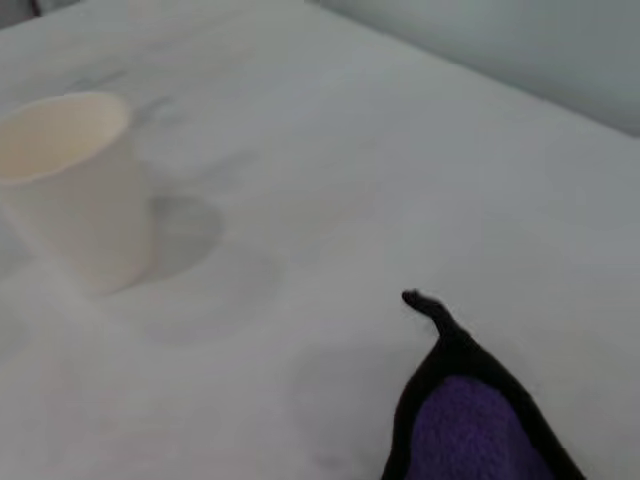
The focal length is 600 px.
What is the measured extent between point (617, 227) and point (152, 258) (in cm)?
25.2

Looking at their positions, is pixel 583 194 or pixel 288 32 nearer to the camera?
pixel 583 194

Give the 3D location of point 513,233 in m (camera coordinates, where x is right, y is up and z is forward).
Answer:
(0.101, 0.004, 0.328)

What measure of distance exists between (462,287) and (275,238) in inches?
4.30

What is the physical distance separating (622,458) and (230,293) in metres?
0.193

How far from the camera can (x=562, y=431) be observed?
0.244 metres

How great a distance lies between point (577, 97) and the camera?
406mm

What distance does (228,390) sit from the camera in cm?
27.6

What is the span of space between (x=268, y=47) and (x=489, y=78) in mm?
195

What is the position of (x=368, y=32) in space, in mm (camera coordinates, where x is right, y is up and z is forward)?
(36, 182, 530)

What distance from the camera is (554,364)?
26.7 centimetres

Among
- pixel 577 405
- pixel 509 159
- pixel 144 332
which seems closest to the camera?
pixel 577 405

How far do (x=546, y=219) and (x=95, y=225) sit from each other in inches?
9.17

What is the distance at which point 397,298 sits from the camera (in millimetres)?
304

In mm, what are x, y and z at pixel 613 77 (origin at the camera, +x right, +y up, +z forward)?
(176, 101, 375)

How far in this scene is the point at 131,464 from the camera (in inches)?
10.06

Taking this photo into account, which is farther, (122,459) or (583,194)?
(583,194)

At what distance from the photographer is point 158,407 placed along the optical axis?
274 mm

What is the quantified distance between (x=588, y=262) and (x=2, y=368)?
296 millimetres

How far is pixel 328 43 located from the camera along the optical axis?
0.521 m

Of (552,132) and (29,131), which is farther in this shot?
(552,132)

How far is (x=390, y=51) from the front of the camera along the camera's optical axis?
49.9cm

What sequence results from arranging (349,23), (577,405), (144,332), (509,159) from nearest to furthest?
1. (577,405)
2. (144,332)
3. (509,159)
4. (349,23)
